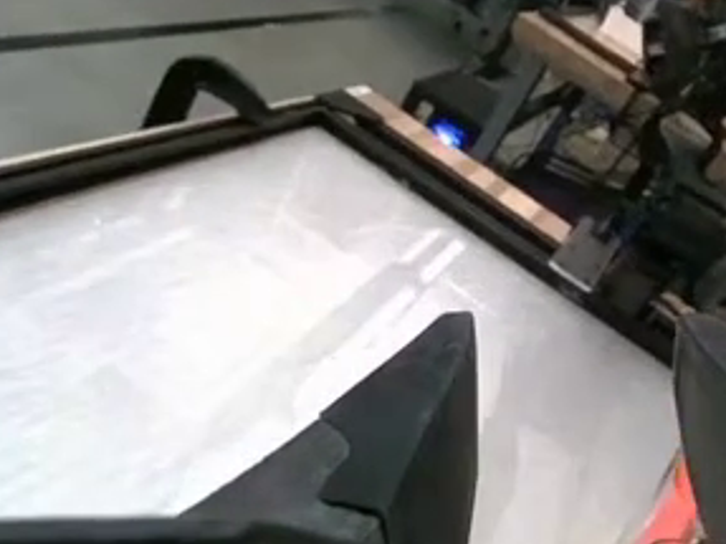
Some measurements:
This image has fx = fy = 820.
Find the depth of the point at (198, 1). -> 3.58 metres.
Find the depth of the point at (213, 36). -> 3.33 metres.
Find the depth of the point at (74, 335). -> 0.48 metres.
